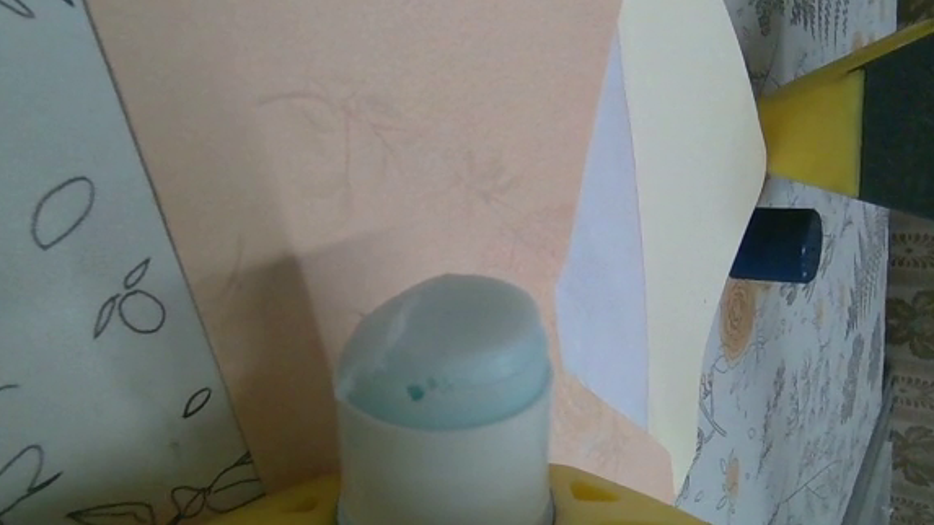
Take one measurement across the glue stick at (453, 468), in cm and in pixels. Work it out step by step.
Real size ~ 2.1 cm
Edges: (340, 470), (546, 468)
Size in pixels = sqrt((546 - 340)**2 + (470 - 468)**2) = 206 px
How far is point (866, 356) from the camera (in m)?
0.46
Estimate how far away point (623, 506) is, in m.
0.08
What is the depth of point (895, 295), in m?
0.56
